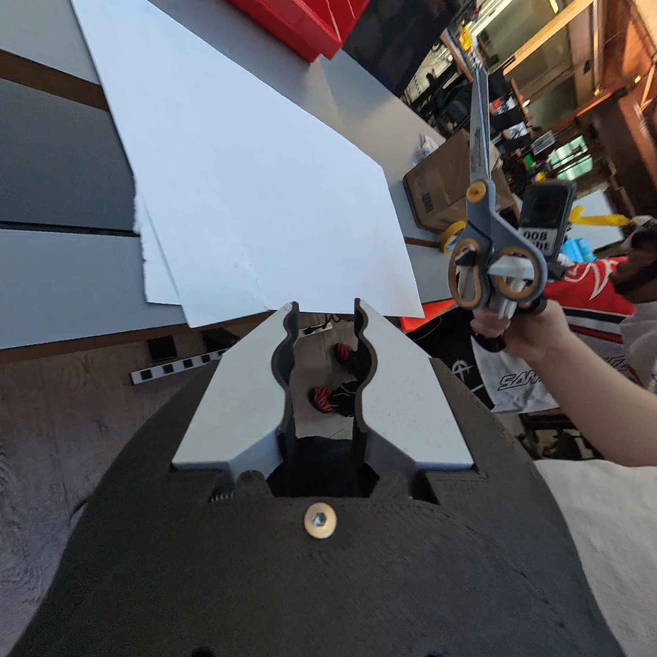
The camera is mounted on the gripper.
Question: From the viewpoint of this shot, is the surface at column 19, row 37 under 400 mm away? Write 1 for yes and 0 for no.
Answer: 1

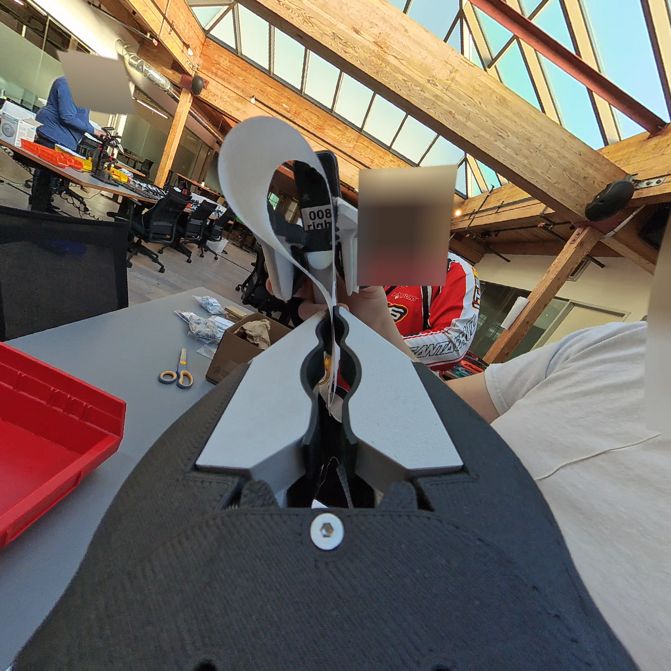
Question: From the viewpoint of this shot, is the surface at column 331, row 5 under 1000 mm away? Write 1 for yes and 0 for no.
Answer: 0

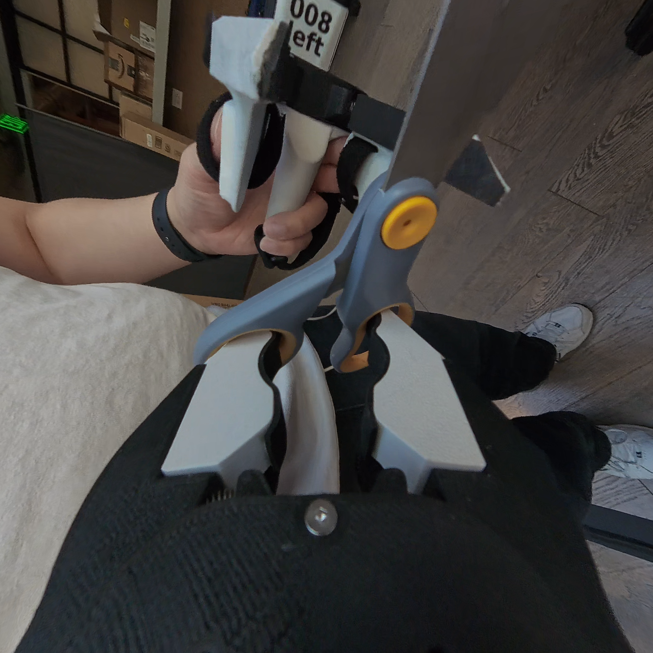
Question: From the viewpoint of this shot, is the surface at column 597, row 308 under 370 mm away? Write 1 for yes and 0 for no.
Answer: 0

